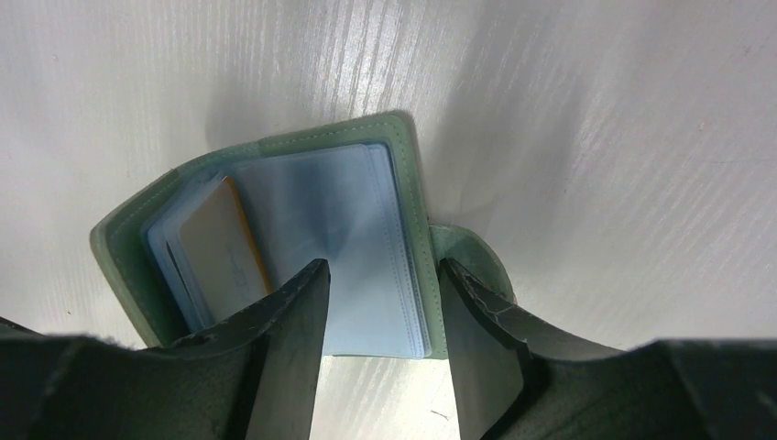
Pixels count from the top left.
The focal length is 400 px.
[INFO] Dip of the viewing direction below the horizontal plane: 60 deg
